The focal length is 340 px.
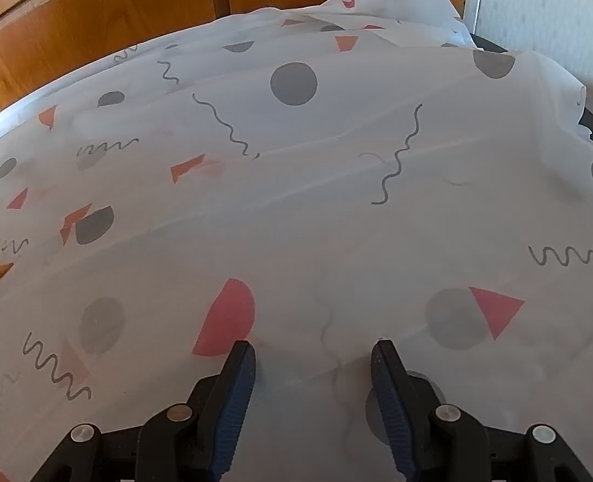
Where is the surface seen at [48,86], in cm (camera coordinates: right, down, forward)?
(-33.0, -20.9, 31.9)

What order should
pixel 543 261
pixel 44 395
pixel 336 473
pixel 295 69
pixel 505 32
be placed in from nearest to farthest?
1. pixel 336 473
2. pixel 44 395
3. pixel 543 261
4. pixel 295 69
5. pixel 505 32

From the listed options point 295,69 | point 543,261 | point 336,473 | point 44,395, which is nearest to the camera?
point 336,473

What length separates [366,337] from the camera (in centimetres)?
12.6

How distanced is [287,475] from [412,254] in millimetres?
108

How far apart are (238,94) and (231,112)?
0.014 metres

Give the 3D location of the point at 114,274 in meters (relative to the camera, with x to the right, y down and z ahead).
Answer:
(-0.095, 0.016, 0.157)

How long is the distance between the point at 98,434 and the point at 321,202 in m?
0.143

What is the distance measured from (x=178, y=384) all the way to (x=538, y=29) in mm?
557

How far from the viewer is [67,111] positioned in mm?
258

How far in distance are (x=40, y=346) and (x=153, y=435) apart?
124 mm

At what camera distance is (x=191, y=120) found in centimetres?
22.9

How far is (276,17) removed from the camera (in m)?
0.353

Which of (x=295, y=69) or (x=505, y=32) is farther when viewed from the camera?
(x=505, y=32)

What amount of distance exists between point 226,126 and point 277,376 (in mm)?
174

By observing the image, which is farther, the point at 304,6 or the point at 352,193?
the point at 304,6

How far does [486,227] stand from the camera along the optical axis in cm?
15.5

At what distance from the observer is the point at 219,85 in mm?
215

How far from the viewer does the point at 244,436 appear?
10.5 cm

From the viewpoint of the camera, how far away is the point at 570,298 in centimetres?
12.3

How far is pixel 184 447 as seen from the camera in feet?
0.214

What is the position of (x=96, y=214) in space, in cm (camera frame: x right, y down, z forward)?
(-12.9, -1.8, 18.8)

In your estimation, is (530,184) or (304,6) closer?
(530,184)
